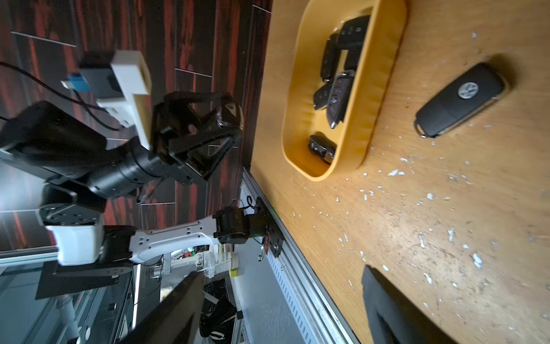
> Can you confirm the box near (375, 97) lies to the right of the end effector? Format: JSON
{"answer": true}
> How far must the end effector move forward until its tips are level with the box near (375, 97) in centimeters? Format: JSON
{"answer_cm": 19.1}
